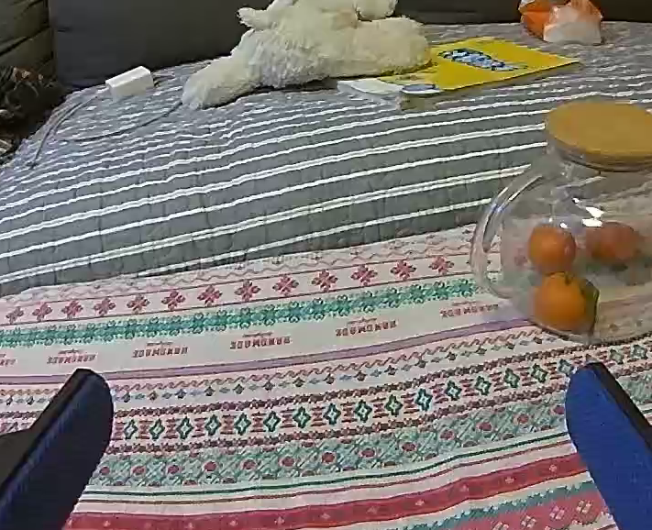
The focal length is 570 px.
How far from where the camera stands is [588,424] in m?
0.09

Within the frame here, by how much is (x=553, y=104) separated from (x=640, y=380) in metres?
0.29

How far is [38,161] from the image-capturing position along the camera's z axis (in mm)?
574

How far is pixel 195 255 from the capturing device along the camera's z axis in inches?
17.63

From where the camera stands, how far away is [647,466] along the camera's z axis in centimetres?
7.1

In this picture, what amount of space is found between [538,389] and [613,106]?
185 mm

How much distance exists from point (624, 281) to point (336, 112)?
30.7 centimetres

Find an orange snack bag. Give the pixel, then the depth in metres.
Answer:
(562, 15), 0.691 metres

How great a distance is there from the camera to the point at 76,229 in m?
0.46

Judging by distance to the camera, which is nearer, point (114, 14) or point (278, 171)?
point (278, 171)

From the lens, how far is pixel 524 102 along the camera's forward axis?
497 millimetres

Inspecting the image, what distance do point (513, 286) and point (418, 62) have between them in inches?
13.35

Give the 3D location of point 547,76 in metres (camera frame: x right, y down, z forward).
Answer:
(0.236, -0.198, 0.548)

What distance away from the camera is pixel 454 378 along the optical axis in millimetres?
323

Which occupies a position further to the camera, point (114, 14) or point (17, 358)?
point (114, 14)

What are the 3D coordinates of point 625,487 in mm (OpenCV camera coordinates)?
(48, 37, 77)

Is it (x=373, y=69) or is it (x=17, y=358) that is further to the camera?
(x=373, y=69)

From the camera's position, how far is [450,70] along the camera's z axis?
1.950ft
